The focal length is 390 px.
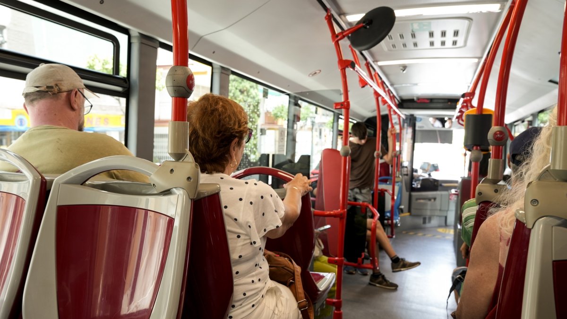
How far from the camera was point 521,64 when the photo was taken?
13.9ft

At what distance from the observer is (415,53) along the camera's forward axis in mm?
4293

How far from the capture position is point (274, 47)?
3.27 meters

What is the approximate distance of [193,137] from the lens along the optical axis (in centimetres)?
131

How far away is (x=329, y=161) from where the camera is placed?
3.87 m

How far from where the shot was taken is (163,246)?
875 millimetres

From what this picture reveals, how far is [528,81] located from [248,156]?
3621 mm

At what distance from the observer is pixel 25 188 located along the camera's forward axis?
1052mm

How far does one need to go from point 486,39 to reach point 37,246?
13.0 feet

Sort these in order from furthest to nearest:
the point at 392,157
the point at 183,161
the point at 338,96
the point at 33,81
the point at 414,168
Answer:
the point at 414,168 > the point at 392,157 > the point at 338,96 > the point at 33,81 > the point at 183,161

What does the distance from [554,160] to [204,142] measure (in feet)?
3.15

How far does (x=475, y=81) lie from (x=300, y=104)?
164 centimetres

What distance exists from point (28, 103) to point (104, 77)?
0.63 metres

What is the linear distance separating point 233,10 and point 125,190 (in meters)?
1.89

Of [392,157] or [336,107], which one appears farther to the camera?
[392,157]

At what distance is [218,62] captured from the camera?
2.96m

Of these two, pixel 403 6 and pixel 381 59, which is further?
pixel 381 59

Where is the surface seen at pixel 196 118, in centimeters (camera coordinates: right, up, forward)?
(-29, 13, 130)

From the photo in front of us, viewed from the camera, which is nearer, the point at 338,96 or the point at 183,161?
the point at 183,161

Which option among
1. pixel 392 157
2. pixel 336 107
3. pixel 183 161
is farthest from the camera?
pixel 392 157

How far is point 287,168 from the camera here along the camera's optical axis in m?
3.40

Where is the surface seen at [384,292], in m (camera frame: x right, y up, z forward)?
(1.05, -1.37, 4.04)

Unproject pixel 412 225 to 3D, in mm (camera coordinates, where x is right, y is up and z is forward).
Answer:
(2576, -1323, 7836)
